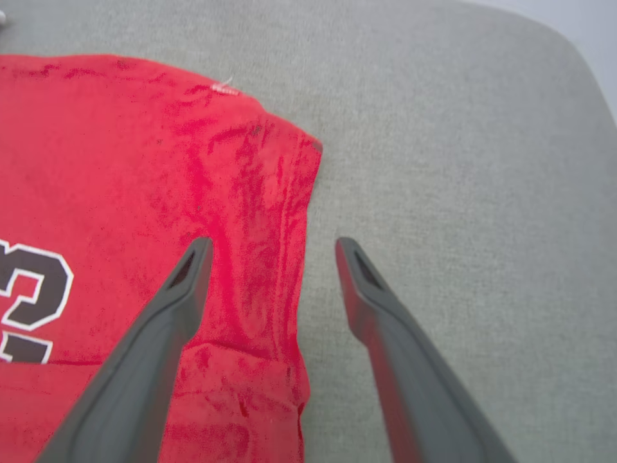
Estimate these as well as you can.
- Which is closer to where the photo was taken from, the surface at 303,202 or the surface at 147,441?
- the surface at 147,441
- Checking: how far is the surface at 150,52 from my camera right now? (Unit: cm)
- approximately 23.9 cm
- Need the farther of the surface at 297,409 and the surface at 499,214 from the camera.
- the surface at 499,214
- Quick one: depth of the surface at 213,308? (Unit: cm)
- approximately 17.0 cm
